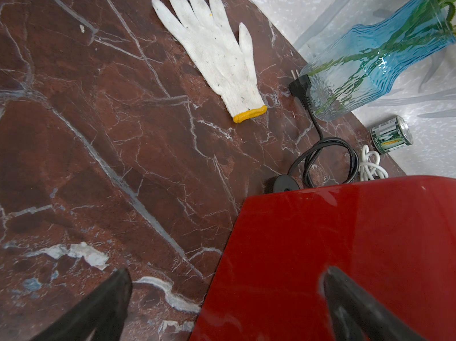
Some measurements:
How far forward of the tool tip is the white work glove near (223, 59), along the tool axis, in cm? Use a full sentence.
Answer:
Looking down the gripper's axis, the fingertips are behind the white work glove near (223, 59) by 26.5 cm.
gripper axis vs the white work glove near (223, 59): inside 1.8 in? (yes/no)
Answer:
No.
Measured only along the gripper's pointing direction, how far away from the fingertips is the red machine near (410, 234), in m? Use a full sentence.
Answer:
Counting only the direction the gripper points, the red machine near (410, 234) is ahead of the jaw tips by 0.022 m.
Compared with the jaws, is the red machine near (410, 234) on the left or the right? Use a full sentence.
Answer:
Horizontally, the red machine near (410, 234) is offset from the gripper to the right.
